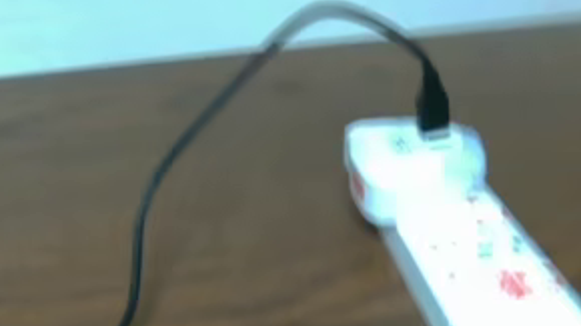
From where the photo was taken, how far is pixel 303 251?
0.36 m

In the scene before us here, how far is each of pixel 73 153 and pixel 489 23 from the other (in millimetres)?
413

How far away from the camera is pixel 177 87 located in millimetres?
551

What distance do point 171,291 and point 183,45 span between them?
31.6 cm

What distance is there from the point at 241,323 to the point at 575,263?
0.18m

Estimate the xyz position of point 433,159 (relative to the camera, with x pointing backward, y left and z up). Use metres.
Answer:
(-0.330, -0.073, 0.002)

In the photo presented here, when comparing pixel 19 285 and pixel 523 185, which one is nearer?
pixel 19 285

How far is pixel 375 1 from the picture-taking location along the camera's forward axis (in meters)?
0.61

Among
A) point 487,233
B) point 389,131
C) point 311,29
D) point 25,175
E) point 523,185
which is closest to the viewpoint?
point 487,233

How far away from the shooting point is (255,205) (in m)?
0.40

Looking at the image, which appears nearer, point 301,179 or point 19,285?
point 19,285

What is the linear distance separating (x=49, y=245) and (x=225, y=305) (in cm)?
11.9

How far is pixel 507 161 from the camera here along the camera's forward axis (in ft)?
1.43

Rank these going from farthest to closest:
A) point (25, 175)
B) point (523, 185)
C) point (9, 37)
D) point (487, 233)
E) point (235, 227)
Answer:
1. point (9, 37)
2. point (25, 175)
3. point (523, 185)
4. point (235, 227)
5. point (487, 233)

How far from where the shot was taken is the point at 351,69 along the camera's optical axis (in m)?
0.57

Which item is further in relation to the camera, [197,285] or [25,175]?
[25,175]

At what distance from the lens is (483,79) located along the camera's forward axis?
1.796 feet

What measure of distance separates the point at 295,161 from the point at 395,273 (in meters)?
0.13

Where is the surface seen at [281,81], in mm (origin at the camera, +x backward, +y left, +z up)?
(-556, 8, 68)

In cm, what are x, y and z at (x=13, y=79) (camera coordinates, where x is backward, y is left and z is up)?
(-57.8, 24.4, 7.3)

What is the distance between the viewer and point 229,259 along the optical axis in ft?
1.18

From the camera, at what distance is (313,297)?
0.33 metres

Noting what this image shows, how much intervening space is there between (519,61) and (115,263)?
39.4 cm
